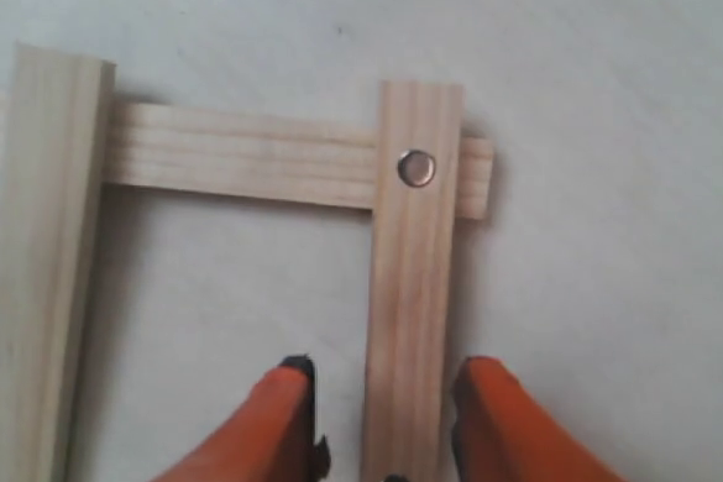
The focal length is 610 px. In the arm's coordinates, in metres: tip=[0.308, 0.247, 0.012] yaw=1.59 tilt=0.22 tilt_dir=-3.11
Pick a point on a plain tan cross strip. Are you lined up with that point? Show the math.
Plain tan cross strip: at (247, 157)
Where the gripper would land: (390, 377)
Offset right in the image ≈ -0.032 m
Offset up in the image ≈ 0.047 m
Image right, in the arm's axes = (cos(yaw), sin(yaw)) = (cos(1.59), sin(1.59)) = (-0.019, 1.000)
Image up, in the arm's axes = (-sin(yaw), cos(yaw)) = (-1.000, -0.019)
Move = offset right * image right + offset up * image up = -0.032 * (-0.019, 1.000) + 0.047 * (-1.000, -0.019) = (-0.046, -0.033) m
Goal = tip + move = (0.308, 0.247) + (-0.046, -0.033) = (0.262, 0.214) m
Length of the move = sqrt((-0.046)^2 + (-0.033)^2) = 0.057 m
Lined up (within 0.02 m)? 0.057 >= 0.02, so no
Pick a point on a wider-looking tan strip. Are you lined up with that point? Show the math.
Wider-looking tan strip: at (48, 277)
Where the gripper would land: (390, 377)
Offset right in the image ≈ -0.074 m
Offset up in the image ≈ 0.020 m
Image right, in the arm's axes = (cos(yaw), sin(yaw)) = (cos(1.59), sin(1.59)) = (-0.019, 1.000)
Image up, in the arm's axes = (-sin(yaw), cos(yaw)) = (-1.000, -0.019)
Move = offset right * image right + offset up * image up = -0.074 * (-0.019, 1.000) + 0.020 * (-1.000, -0.019) = (-0.019, -0.074) m
Goal = tip + move = (0.308, 0.247) + (-0.019, -0.074) = (0.289, 0.173) m
Length of the move = sqrt((-0.019)^2 + (-0.074)^2) = 0.076 m
Lined up (within 0.02 m)? 0.076 >= 0.02, so no
